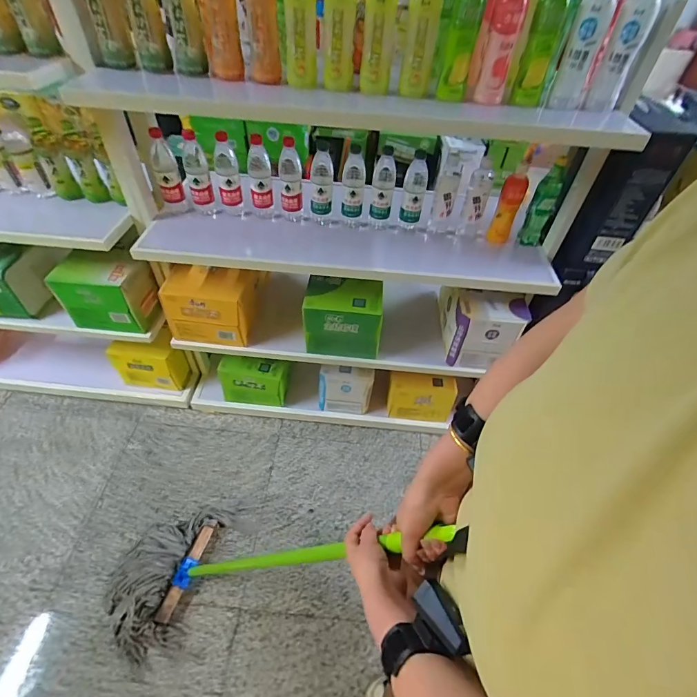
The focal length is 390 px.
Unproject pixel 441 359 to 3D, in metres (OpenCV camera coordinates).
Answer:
(0.313, 0.038, 1.298)

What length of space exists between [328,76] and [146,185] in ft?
2.016

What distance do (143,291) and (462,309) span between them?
1.009m

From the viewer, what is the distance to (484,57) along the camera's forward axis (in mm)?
794

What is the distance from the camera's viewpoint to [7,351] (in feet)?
5.385

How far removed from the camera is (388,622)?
0.414 metres

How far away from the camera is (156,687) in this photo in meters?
1.032

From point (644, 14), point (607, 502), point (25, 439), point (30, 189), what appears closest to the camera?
point (607, 502)

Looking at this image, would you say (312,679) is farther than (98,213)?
No

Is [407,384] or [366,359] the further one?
[407,384]

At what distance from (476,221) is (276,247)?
61.7 cm

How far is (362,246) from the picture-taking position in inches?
47.72

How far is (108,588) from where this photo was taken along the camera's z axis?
1.181 meters

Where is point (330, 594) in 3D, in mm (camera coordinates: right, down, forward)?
(-57, 764, 1196)

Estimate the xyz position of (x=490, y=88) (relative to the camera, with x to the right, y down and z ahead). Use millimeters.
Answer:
(308, -564, 836)

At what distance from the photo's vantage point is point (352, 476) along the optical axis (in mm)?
1460

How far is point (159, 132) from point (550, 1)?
36.10 inches

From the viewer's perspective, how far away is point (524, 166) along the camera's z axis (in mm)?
1013

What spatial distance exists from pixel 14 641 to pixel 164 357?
36.14 inches

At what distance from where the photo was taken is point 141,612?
1.100 m

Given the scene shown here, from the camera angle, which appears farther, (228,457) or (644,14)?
(228,457)

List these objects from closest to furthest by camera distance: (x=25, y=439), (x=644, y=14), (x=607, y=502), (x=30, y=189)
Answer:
1. (x=607, y=502)
2. (x=644, y=14)
3. (x=30, y=189)
4. (x=25, y=439)

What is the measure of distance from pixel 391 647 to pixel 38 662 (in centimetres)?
124.7
